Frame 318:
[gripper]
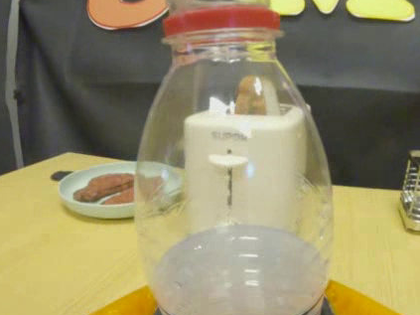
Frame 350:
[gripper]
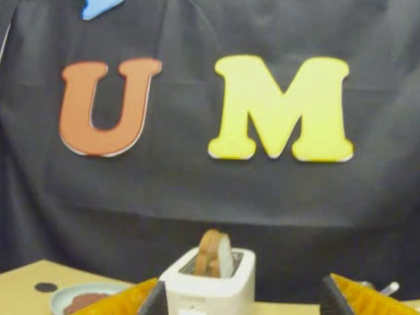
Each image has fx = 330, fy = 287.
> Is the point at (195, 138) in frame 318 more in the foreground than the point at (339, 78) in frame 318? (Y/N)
Y
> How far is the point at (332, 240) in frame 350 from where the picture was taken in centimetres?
~66.1 cm
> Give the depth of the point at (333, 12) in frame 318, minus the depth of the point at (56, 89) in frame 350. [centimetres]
-38.7 cm
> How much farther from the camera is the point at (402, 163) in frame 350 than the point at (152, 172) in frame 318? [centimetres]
55.2 cm
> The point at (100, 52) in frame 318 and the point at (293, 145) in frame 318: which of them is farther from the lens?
The point at (100, 52) in frame 318
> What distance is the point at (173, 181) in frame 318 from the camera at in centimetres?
~8.8 cm
